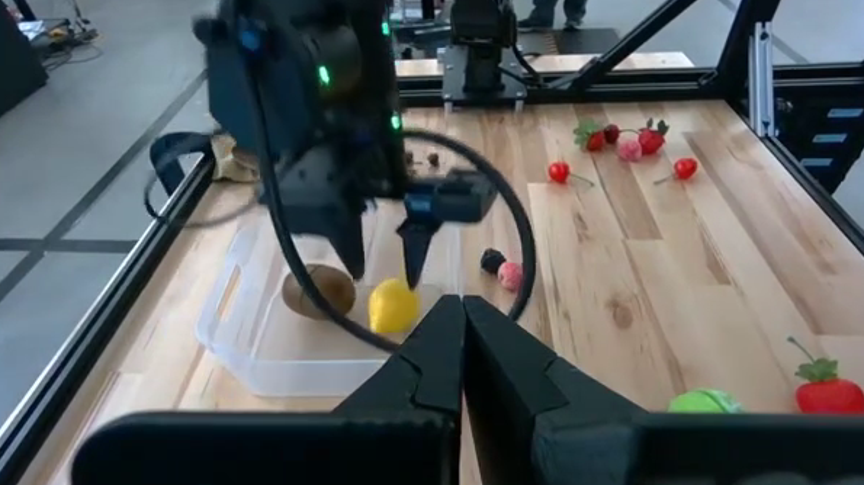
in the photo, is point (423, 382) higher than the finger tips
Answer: Nope
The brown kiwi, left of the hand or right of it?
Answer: Left
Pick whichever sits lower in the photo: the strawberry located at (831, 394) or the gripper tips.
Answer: The strawberry located at (831, 394)
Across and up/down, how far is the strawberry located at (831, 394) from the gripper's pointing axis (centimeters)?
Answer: 27.6 cm right and 16.1 cm down
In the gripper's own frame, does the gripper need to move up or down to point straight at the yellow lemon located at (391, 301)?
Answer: Down
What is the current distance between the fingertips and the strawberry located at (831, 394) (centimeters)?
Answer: Roughly 36.5 cm
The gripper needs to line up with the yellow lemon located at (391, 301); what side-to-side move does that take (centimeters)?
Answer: 4.2 cm left
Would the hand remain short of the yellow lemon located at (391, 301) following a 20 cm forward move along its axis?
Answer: Yep
